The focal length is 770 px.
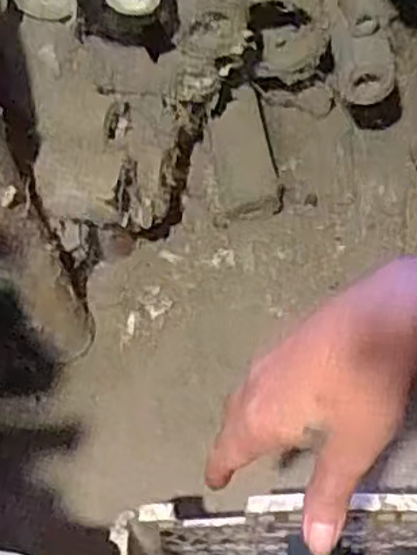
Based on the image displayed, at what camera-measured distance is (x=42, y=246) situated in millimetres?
726

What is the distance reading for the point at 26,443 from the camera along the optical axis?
0.791 meters

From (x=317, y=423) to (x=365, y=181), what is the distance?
643 mm

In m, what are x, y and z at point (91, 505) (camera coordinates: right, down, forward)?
(-0.114, 0.223, 0.754)

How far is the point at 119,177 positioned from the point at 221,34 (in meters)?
0.177

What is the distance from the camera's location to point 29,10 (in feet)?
2.401

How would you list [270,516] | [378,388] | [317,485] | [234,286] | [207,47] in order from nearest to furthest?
[378,388]
[317,485]
[270,516]
[207,47]
[234,286]

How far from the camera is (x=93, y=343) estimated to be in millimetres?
850

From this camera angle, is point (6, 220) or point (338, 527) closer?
point (338, 527)

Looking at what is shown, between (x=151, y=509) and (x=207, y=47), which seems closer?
(x=151, y=509)

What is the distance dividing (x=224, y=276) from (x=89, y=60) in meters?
0.276

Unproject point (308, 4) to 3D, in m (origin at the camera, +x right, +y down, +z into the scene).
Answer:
(0.105, -0.286, 0.800)

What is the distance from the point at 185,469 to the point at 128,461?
0.060m

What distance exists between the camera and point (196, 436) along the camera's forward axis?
79.2cm

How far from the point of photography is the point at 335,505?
0.375 metres

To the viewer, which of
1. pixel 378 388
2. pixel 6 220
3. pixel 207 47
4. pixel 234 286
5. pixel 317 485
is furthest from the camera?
pixel 234 286

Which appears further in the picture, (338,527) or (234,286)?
(234,286)

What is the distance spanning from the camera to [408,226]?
915mm

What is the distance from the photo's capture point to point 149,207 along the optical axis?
31.24 inches

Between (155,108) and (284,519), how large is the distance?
0.443m

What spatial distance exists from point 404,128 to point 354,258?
0.209 meters

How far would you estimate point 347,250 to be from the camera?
2.907ft

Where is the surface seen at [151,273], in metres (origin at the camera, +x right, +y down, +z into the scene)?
(-0.065, -0.005, 0.887)
